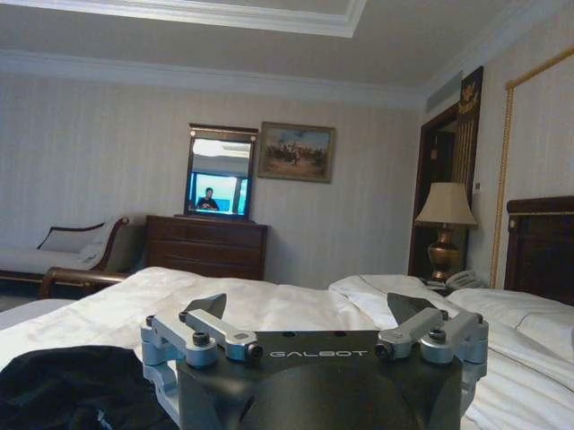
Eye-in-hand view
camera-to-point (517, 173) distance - 2.16 metres
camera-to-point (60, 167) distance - 3.77 metres
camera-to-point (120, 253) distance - 3.25 metres
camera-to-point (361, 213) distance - 3.84 metres
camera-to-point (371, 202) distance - 3.84 metres
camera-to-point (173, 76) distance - 3.80 metres
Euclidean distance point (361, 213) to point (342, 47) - 1.67 metres
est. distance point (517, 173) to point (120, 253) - 3.21 metres
